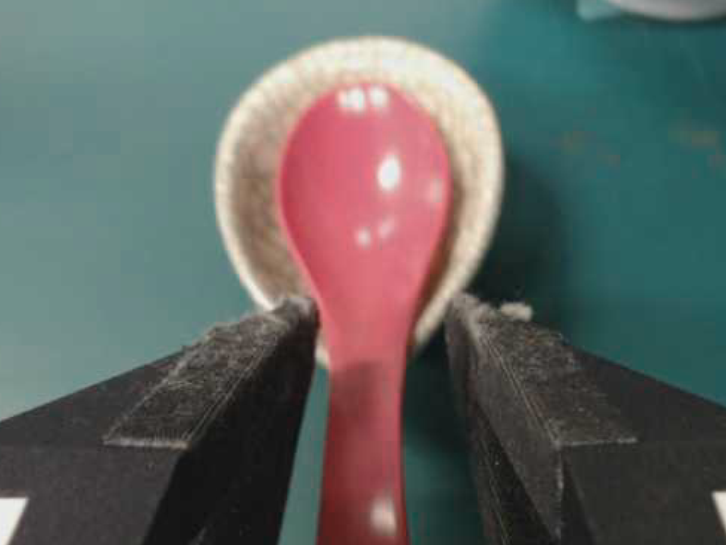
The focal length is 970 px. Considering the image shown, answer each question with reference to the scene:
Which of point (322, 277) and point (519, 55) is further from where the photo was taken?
point (519, 55)

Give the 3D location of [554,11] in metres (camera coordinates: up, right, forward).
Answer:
(0.074, 0.054, 0.273)

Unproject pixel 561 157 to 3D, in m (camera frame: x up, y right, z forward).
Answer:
(0.029, 0.049, 0.239)

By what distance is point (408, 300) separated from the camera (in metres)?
0.190

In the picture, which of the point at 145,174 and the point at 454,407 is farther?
the point at 145,174

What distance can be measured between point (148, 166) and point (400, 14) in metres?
0.086

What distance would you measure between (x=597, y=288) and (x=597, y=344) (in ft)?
0.048

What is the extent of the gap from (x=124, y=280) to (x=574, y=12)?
0.471 ft

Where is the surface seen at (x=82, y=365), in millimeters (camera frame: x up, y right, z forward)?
(-21, -63, 220)

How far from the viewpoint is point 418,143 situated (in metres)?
0.208

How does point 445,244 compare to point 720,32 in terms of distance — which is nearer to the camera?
point 445,244

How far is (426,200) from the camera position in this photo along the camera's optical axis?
20.1cm

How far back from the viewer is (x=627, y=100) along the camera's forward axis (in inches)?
9.75

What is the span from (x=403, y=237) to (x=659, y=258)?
61mm

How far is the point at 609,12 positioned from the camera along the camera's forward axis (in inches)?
10.26

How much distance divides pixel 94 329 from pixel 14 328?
2.0 centimetres

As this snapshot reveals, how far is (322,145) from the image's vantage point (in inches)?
8.56

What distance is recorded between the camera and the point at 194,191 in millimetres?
248

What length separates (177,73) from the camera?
277 millimetres

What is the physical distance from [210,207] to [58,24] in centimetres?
9.7

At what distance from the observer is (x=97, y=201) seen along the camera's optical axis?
0.251m
